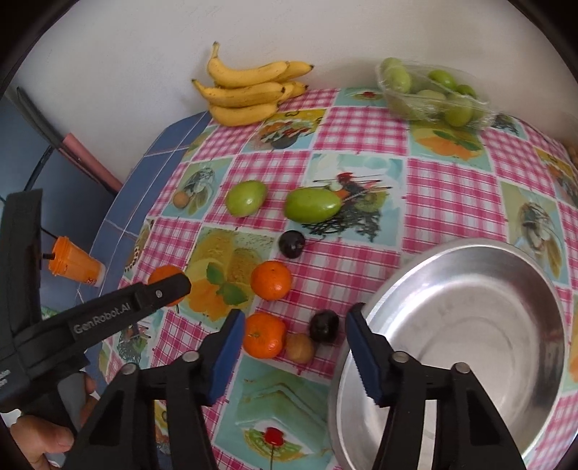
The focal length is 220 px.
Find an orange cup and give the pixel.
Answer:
[74, 266]

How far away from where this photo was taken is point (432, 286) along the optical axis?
0.159 meters

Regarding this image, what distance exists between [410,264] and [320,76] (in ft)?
1.280

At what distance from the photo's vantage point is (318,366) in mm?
172

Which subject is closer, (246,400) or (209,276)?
(246,400)

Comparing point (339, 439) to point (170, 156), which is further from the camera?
point (170, 156)

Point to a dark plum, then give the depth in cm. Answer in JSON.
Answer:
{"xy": [324, 326], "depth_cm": 16.2}

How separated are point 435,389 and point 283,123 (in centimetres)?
38.9

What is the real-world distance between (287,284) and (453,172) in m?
0.226

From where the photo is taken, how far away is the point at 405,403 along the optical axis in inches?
2.00

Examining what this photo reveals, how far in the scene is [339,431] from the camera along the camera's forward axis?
116mm

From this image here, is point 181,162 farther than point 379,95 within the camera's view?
Yes

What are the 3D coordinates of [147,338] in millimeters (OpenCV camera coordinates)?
(-200, 114, 241)

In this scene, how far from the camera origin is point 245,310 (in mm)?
215

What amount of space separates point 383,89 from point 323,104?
0.430 feet

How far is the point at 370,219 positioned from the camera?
0.210 meters

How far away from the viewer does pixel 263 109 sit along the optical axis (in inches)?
12.81

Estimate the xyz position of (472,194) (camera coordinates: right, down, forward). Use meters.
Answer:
(0.197, -0.067, 0.179)

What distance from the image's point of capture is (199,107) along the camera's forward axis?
47.8cm

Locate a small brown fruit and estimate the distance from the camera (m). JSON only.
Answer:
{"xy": [300, 348], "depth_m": 0.162}

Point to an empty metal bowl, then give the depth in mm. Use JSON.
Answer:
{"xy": [452, 250], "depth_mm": 140}
